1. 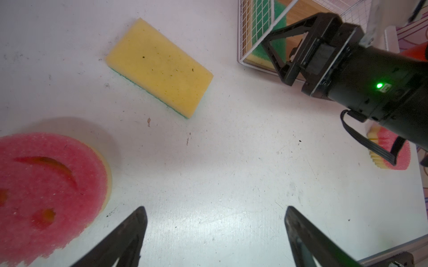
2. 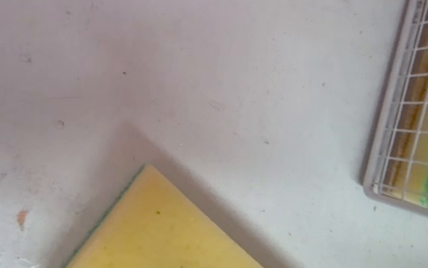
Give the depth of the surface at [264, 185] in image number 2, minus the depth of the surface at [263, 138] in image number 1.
-3.2 inches
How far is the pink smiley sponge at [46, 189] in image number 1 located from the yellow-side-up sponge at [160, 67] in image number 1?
about 6.1 inches
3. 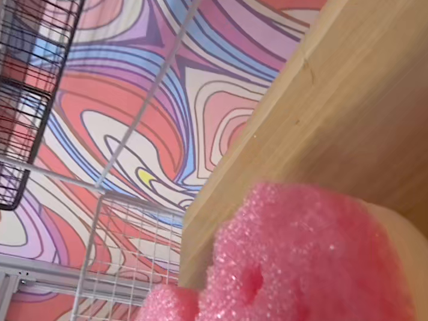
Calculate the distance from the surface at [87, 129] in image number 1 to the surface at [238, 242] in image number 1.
about 9.5 inches
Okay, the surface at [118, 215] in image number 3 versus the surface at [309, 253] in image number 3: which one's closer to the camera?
the surface at [309, 253] in image number 3
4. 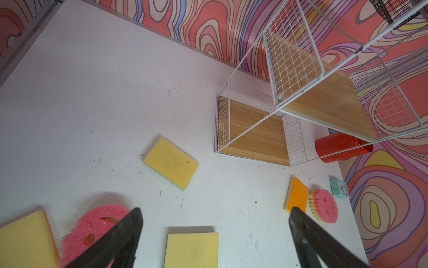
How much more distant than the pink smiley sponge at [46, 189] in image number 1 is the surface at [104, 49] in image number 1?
about 2.4 inches
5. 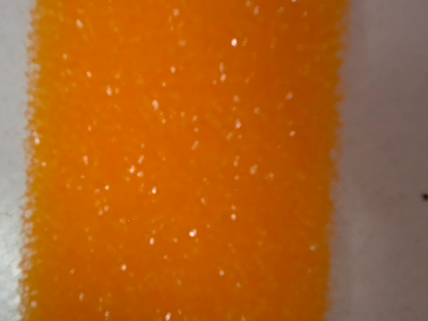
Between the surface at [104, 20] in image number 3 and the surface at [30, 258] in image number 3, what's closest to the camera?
the surface at [104, 20] in image number 3
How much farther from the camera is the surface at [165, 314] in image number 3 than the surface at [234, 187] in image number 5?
4.2 inches
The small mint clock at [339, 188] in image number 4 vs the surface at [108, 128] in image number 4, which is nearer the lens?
the surface at [108, 128] in image number 4
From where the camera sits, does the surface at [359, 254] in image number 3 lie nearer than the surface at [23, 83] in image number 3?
yes
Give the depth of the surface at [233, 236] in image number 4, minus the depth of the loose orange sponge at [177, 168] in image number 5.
11.0 inches
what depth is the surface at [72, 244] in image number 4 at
about 9.2 inches
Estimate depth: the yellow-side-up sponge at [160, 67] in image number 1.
about 7.4 inches
